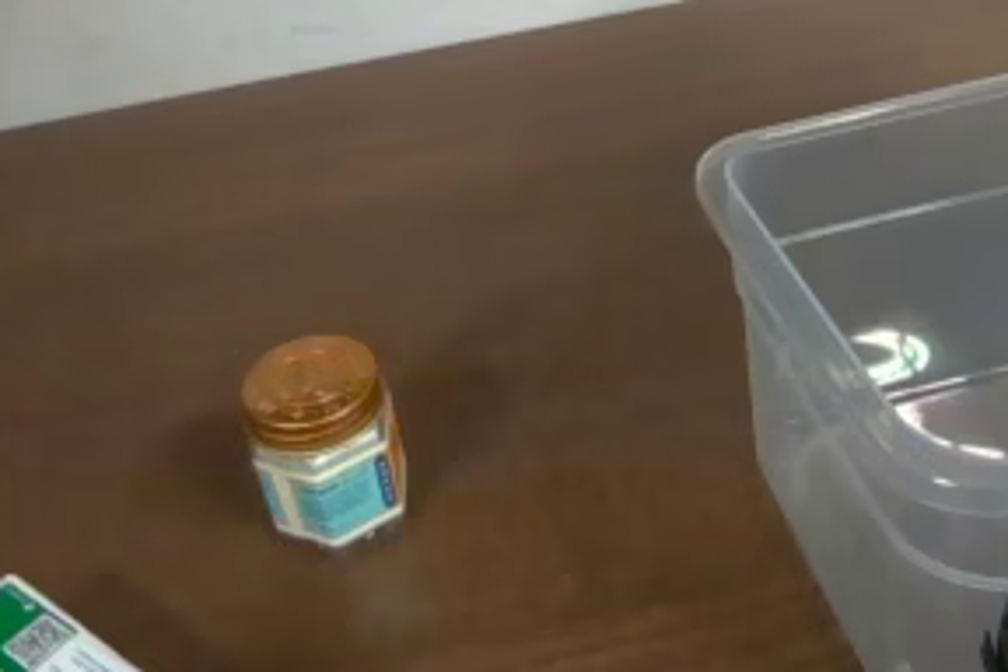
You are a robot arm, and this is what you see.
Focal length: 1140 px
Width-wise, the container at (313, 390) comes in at 4.0 cm.
